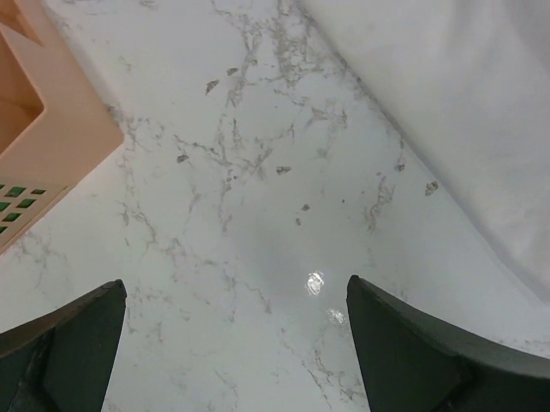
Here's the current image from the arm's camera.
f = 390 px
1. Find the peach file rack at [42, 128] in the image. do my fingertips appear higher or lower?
lower
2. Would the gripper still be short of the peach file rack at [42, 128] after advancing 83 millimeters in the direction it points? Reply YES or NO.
YES
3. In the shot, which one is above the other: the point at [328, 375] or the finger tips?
the finger tips
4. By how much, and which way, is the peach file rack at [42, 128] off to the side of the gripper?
left 5.3 inches
